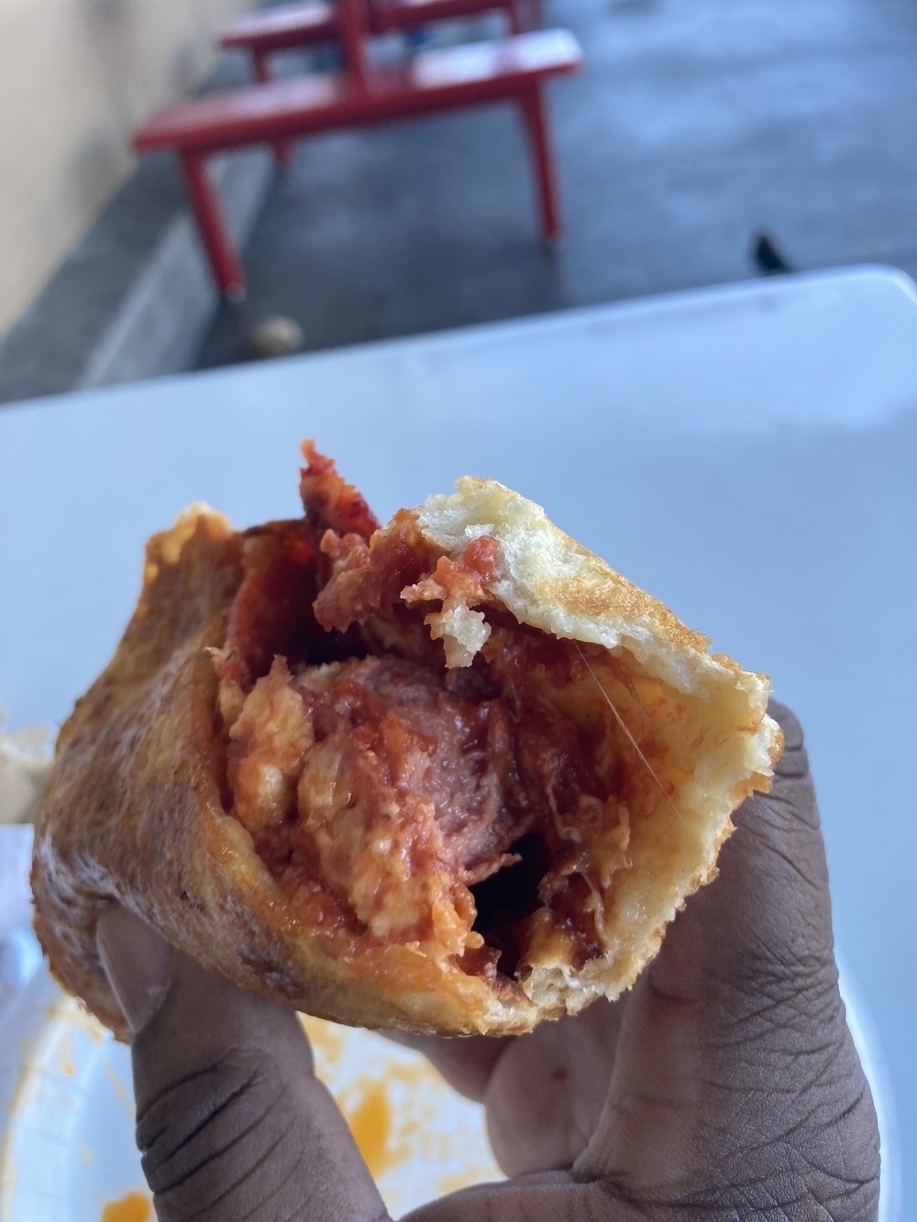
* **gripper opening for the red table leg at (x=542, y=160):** 0.05 m
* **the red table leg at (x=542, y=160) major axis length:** 0.38 m
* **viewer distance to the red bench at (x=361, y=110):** 3.62 m
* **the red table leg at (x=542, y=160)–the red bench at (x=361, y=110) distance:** 0.48 m
